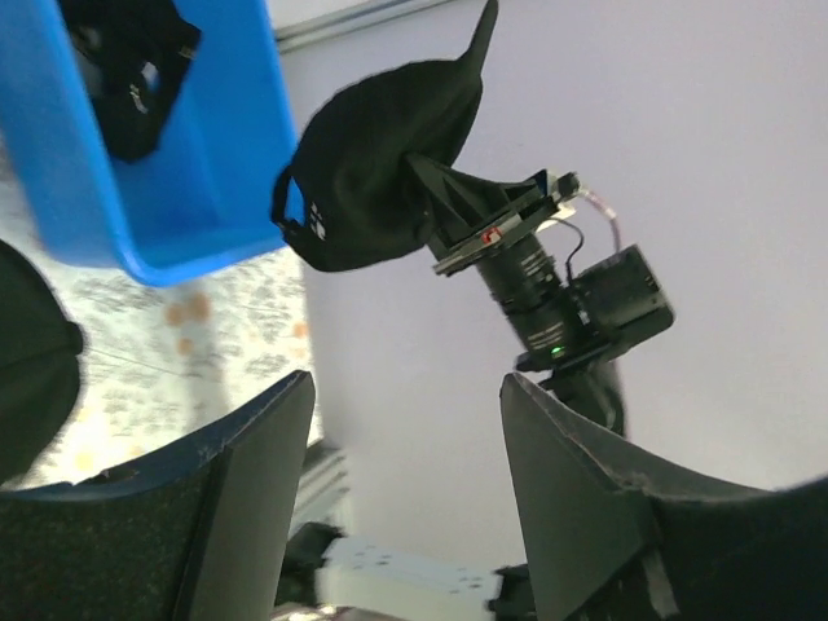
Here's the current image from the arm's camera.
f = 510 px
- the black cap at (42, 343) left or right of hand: left
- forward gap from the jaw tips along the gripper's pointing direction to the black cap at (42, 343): 53mm
